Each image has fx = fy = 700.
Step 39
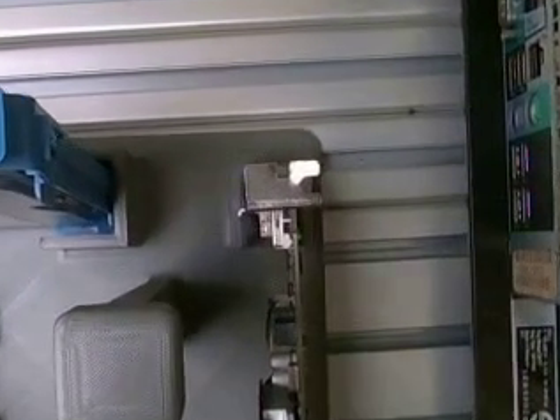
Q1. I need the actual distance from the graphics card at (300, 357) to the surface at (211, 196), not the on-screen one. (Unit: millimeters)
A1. ~99 millimetres

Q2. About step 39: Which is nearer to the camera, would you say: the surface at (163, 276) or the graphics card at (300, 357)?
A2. the graphics card at (300, 357)

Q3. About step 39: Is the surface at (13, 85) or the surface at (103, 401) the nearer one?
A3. the surface at (103, 401)

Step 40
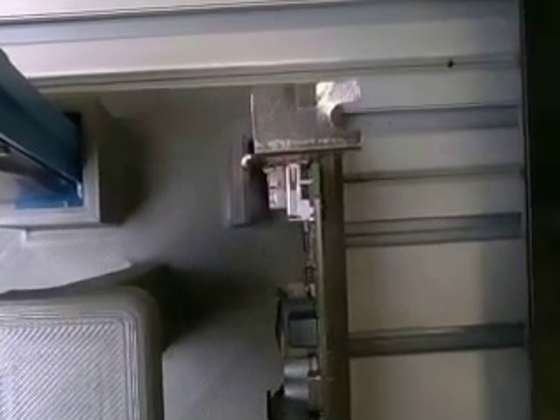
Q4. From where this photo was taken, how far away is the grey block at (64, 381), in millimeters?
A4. ~98 millimetres

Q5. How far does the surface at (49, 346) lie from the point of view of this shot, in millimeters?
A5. ~98 millimetres

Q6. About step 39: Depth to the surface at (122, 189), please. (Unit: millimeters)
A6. ~254 millimetres

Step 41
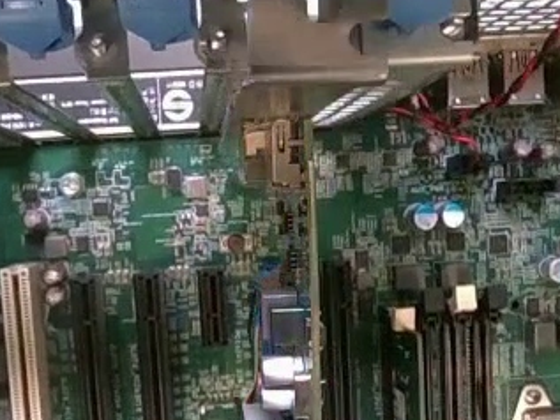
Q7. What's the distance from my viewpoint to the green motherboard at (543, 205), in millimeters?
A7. ~242 millimetres

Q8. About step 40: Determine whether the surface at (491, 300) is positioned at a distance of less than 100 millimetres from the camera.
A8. no

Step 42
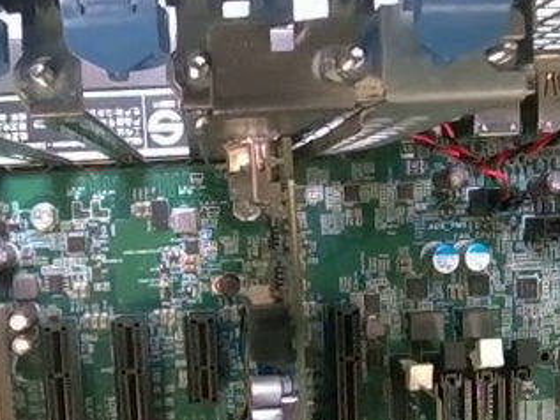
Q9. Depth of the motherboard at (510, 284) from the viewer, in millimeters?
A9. ~212 millimetres

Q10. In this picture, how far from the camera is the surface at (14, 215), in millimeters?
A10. ~195 millimetres

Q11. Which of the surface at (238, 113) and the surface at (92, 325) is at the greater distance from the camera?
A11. the surface at (92, 325)

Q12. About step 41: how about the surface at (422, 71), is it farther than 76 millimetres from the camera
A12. yes

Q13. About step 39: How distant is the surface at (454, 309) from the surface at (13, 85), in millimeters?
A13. ~217 millimetres

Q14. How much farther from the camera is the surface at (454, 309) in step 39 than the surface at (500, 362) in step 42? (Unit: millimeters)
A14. 115 millimetres

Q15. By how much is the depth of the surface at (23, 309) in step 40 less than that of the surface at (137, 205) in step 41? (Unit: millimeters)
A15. 127 millimetres

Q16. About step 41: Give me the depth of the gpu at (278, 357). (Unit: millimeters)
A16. ~149 millimetres

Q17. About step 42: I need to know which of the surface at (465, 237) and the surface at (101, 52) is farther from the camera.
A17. the surface at (465, 237)

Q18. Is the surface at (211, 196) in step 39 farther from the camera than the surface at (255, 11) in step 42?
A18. yes

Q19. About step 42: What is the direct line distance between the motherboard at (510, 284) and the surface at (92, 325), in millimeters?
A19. ~124 millimetres

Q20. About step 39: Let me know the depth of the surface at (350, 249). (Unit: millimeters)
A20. ~307 millimetres

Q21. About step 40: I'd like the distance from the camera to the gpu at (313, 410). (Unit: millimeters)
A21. ~167 millimetres

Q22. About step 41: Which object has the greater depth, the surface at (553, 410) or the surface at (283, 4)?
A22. the surface at (553, 410)

